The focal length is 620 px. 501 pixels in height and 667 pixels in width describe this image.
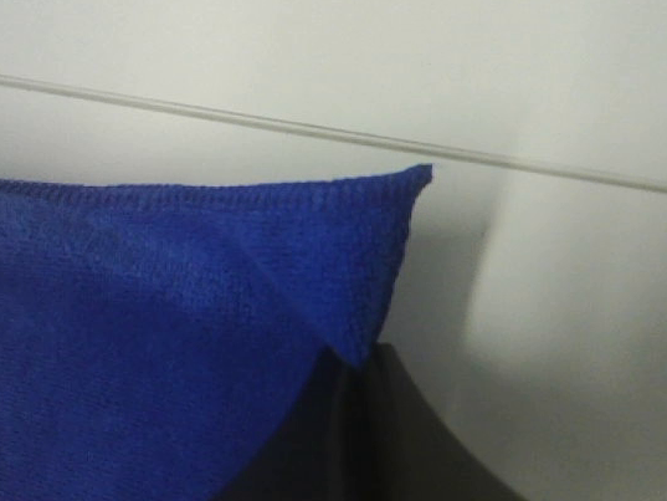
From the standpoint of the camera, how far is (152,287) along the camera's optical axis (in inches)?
6.33

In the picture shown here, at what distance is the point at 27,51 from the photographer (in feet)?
0.662

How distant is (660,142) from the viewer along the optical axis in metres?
0.153

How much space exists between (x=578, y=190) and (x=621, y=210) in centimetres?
1.1

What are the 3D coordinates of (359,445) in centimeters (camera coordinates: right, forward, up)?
(0.5, 11.1, -3.4)

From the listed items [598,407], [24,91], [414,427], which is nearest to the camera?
[414,427]

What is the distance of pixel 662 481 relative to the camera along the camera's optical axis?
0.137 m

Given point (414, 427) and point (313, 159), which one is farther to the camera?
point (313, 159)

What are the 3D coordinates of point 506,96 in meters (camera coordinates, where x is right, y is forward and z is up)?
(0.046, 0.164, 0.041)

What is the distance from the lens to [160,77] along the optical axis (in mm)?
189

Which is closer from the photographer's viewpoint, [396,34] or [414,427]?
[414,427]

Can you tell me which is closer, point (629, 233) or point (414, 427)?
point (414, 427)

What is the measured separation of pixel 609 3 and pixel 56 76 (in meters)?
0.164

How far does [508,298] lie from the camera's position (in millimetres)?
153

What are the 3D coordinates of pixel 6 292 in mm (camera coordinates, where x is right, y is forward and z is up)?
(-88, 171, -11)

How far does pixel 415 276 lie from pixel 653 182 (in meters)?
0.063

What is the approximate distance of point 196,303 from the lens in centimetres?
15.8

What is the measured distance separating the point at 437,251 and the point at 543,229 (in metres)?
0.027

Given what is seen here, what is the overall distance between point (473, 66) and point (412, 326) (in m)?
0.073

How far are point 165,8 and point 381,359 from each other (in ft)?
0.466

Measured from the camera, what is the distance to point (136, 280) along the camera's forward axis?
0.531ft

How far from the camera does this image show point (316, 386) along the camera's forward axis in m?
0.100

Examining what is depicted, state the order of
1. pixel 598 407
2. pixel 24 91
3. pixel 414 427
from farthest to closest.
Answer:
pixel 24 91 > pixel 598 407 > pixel 414 427
